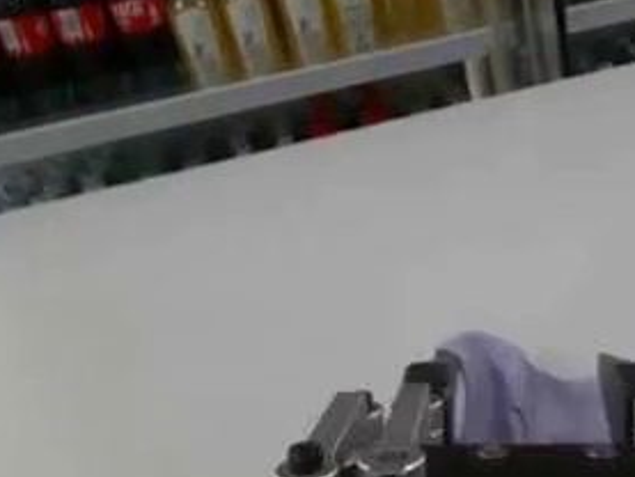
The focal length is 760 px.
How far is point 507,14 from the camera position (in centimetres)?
100.6

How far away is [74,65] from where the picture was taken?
1098 mm

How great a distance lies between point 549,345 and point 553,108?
0.272 metres

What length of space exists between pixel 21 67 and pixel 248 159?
63.1 centimetres

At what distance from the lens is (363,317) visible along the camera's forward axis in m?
0.366

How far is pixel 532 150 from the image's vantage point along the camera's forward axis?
18.99 inches

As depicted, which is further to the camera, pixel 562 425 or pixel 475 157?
pixel 475 157

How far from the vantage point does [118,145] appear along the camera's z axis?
1.347m

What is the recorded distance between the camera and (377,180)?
500 millimetres

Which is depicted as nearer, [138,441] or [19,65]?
[138,441]

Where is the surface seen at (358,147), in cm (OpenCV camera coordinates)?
(3.1, -6.6, 55.5)

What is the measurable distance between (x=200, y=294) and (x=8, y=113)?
2.629ft

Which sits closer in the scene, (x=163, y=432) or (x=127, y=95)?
(x=163, y=432)

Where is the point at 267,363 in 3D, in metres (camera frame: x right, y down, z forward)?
(-0.020, 0.055, 0.354)

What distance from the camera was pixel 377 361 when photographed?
33.4cm

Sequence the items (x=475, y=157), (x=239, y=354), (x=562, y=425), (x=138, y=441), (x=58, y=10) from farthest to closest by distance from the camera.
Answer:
(x=58, y=10)
(x=475, y=157)
(x=239, y=354)
(x=138, y=441)
(x=562, y=425)

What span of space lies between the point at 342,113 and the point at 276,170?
0.727m

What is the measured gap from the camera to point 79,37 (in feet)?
3.519

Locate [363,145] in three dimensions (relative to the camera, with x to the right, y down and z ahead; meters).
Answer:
(0.035, -0.068, 0.557)

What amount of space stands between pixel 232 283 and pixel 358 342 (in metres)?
0.102

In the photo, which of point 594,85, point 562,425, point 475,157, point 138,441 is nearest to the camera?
point 562,425

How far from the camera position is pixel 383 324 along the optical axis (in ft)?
1.169

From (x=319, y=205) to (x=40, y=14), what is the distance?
0.730m
